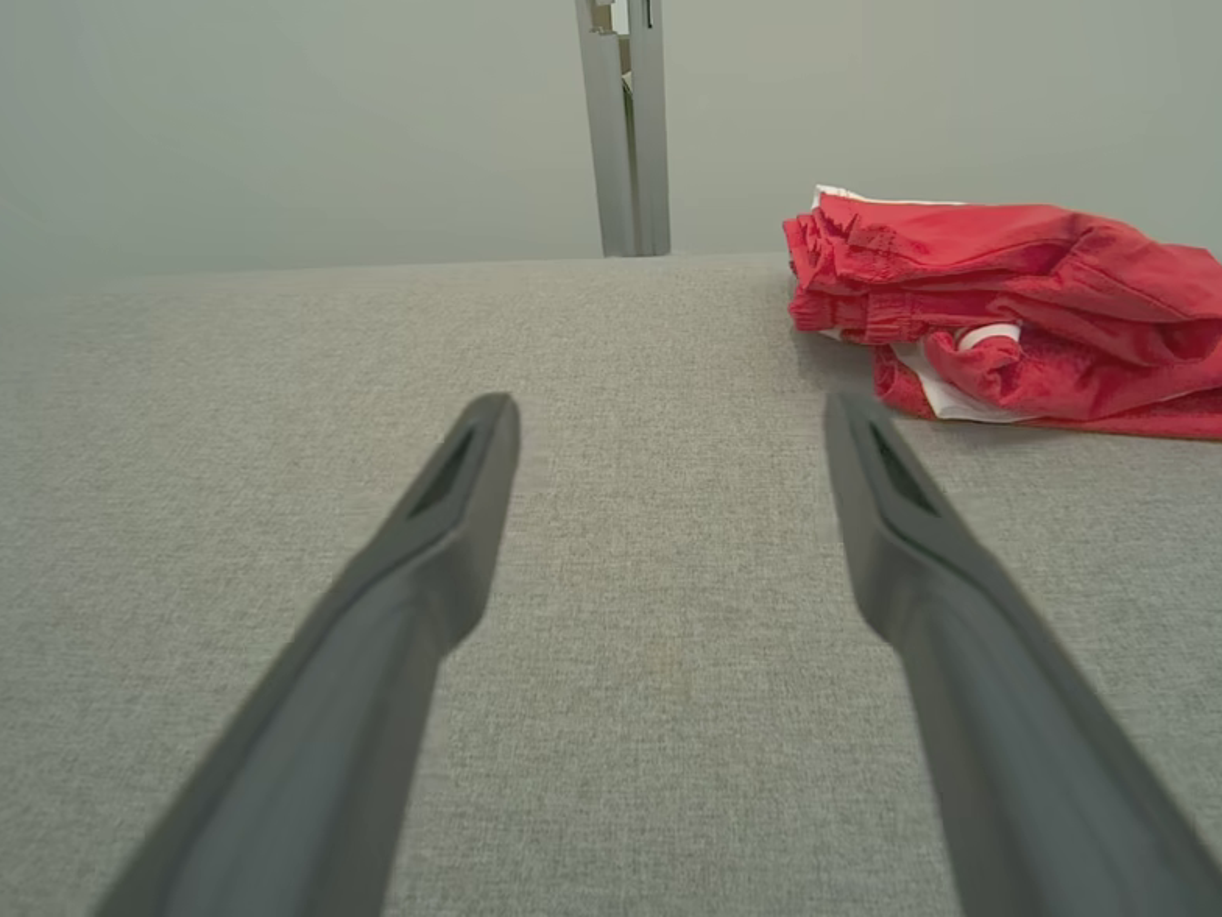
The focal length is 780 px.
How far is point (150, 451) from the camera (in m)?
0.35
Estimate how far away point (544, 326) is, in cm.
42.5
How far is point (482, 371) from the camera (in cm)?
38.3
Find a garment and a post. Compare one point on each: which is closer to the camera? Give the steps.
Garment: pixel (1096, 309), depth ≈ 29.5 cm
Post: pixel (647, 106), depth ≈ 75.9 cm
Depths: 29.5 < 75.9
Closer to the camera: garment
